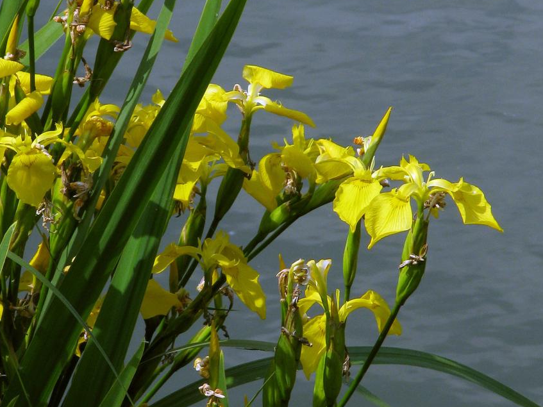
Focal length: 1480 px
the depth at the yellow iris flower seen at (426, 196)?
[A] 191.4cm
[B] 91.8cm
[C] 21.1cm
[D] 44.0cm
B
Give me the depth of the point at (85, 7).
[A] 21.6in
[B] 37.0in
B
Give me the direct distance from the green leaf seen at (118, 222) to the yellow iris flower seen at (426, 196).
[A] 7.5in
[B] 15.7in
A
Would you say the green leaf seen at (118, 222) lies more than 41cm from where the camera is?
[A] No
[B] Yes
B
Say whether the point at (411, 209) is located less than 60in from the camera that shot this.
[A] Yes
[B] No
A
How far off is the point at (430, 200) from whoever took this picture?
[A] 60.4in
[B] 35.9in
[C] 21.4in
B
